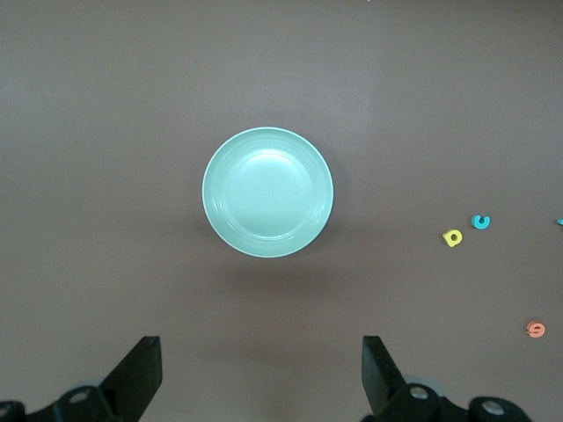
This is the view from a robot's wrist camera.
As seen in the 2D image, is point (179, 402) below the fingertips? Yes.
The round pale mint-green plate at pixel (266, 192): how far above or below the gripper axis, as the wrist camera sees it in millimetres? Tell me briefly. Just 64 millimeters up.
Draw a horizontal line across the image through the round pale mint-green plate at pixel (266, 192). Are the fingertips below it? Yes.
